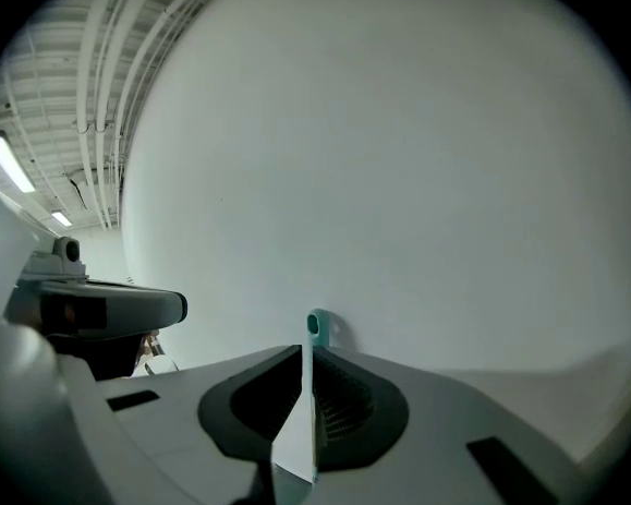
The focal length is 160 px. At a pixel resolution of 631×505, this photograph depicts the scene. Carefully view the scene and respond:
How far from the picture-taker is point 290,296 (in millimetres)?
179

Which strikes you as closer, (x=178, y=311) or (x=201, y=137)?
(x=178, y=311)

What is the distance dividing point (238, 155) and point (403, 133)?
0.190m

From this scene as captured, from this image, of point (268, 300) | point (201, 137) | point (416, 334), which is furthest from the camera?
point (201, 137)

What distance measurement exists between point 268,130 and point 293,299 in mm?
193

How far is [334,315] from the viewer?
0.157 metres

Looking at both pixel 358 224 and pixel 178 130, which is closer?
pixel 358 224

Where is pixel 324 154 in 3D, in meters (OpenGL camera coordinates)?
(0.008, 0.088, -0.135)

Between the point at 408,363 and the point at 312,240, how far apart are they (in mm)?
151

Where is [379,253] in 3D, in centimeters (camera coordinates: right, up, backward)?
(5.2, -0.1, -12.8)

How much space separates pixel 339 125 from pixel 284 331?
22.7 centimetres

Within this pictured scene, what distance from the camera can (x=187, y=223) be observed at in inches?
10.86

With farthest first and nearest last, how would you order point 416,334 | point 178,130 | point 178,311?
1. point 178,130
2. point 416,334
3. point 178,311

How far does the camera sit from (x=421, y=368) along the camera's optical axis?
0.395 ft

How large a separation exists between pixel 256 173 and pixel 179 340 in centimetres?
68.7

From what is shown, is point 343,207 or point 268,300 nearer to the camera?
point 343,207

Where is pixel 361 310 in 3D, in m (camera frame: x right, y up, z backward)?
(0.042, -0.053, -0.143)

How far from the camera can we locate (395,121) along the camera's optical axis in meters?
0.103

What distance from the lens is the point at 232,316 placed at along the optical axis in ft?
0.799

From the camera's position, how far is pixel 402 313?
0.125 meters

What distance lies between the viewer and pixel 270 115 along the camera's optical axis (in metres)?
0.153

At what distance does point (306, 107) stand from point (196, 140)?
0.244 meters

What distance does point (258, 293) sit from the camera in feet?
0.665
